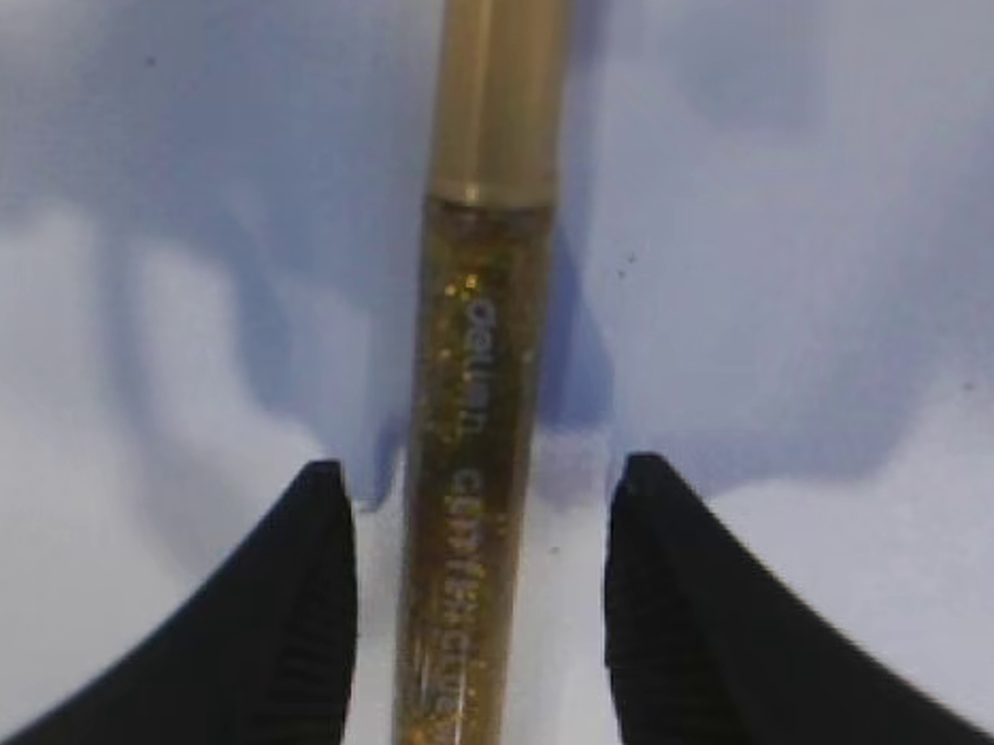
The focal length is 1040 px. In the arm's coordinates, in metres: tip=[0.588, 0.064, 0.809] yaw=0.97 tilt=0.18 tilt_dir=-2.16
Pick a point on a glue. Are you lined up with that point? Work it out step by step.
Glue: at (484, 333)
Where the gripper would land: (473, 487)
Gap right in the picture ≈ 0.002 m
Gap up in the picture ≈ 0.021 m
Picture right, in the arm's axes = (cos(yaw), sin(yaw)) = (cos(0.97), sin(0.97)) = (0.565, 0.825)
Picture up, in the arm's axes = (-sin(yaw), cos(yaw)) = (-0.825, 0.565)
Move = gap right × picture right + gap up × picture up = 0.002 × (0.565, 0.825) + 0.021 × (-0.825, 0.565) = (-0.016, 0.014) m
Goal = tip + move = (0.588, 0.064) + (-0.016, 0.014) = (0.572, 0.078) m
Distance to move = √((-0.016)² + 0.014²) = 0.021 m
Lined up (within 0.02 m)? 0.021 ≥ 0.02, so no
